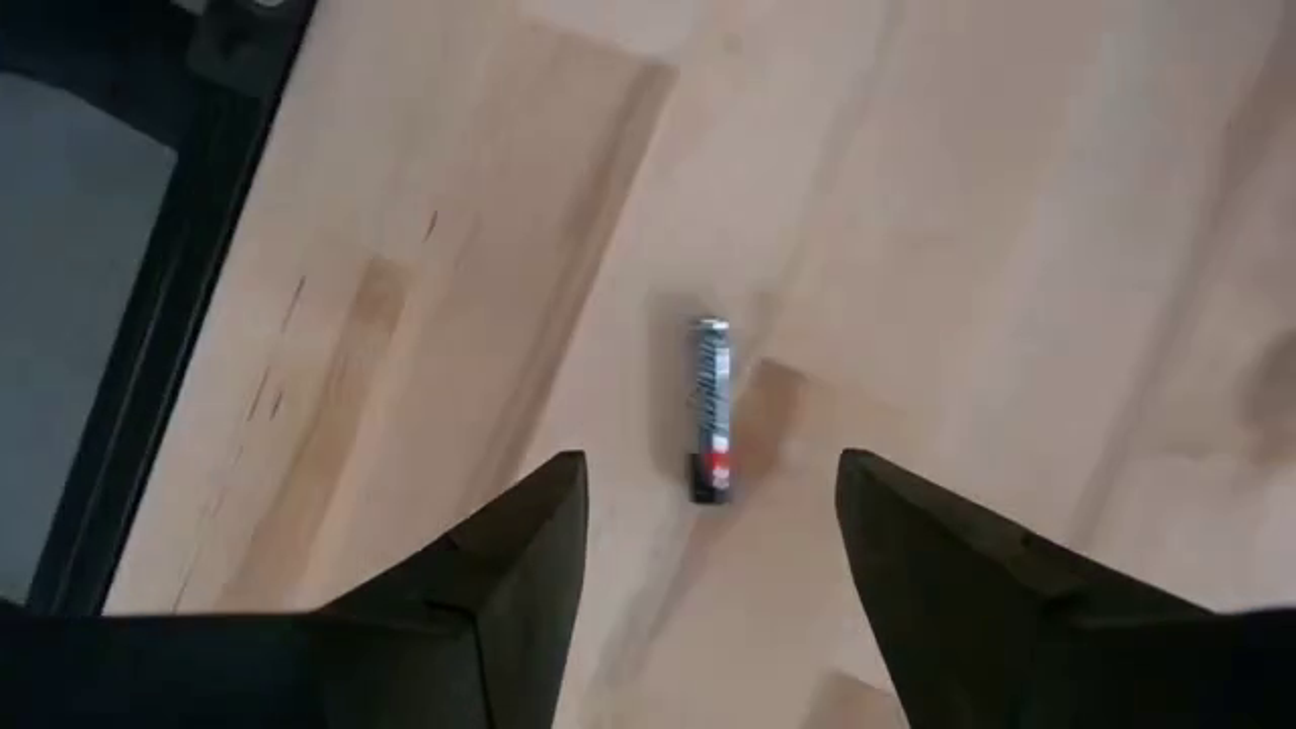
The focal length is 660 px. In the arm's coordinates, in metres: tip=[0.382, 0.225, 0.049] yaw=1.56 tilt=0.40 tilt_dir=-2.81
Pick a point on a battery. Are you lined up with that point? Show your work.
Battery: at (709, 462)
Where the gripper would land: (730, 450)
Gap right in the image ≈ -0.004 m
Gap up in the image ≈ -0.003 m
Image right, in the arm's axes = (cos(yaw), sin(yaw)) = (cos(1.56), sin(1.56)) = (0.011, 1.000)
Image up, in the arm's axes = (-sin(yaw), cos(yaw)) = (-1.000, 0.011)
Move = gap right · image right + gap up · image up = -0.004 · (0.011, 1.000) + (-0.003) · (-1.000, 0.011) = (0.003, -0.004) m
Goal = tip + move = (0.382, 0.225) + (0.003, -0.004) = (0.385, 0.221) m
Distance to move = √(0.003² + (-0.004)²) = 0.005 m
Lined up (within 0.02 m)? 0.005 < 0.02, so yes
